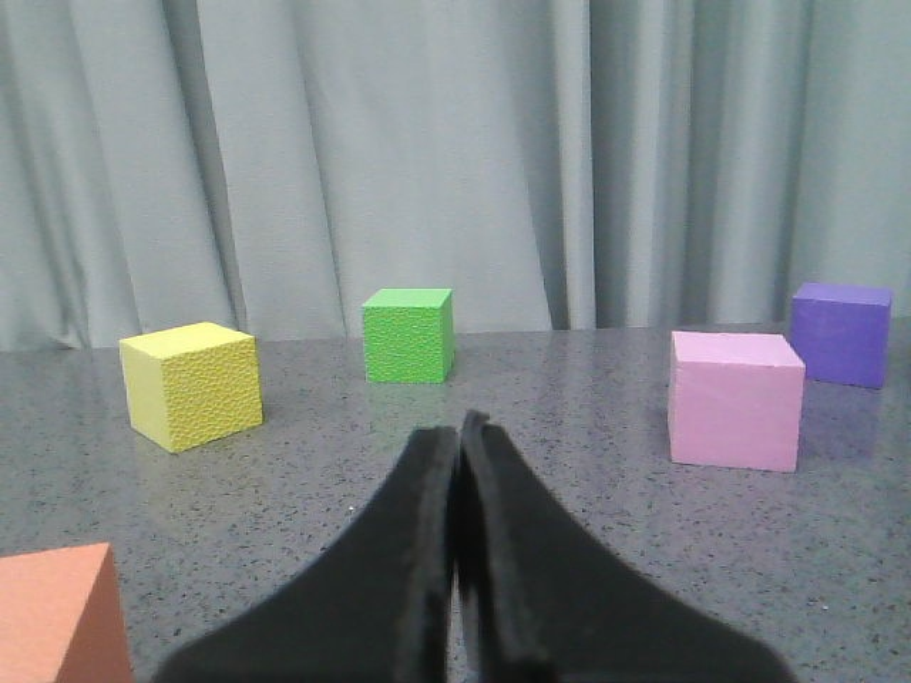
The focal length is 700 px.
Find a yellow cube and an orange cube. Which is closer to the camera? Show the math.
Yellow cube: at (190, 384), depth ≈ 41.7 cm
Orange cube: at (59, 618), depth ≈ 18.0 cm
Depths: 18.0 < 41.7
Closer to the camera: orange cube
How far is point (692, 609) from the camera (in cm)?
6.6
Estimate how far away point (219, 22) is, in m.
0.589
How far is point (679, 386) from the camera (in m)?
0.377
